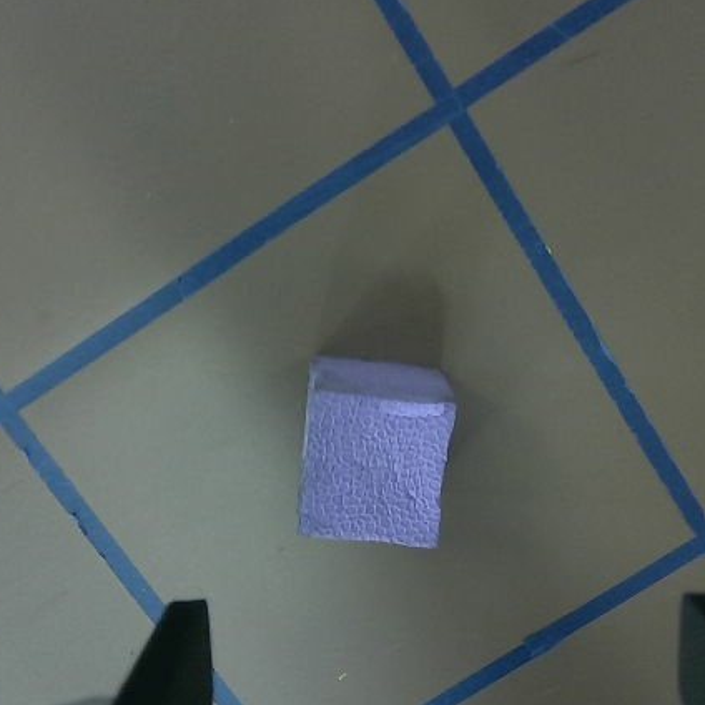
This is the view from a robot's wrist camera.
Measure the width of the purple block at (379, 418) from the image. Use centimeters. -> around 5.3 cm
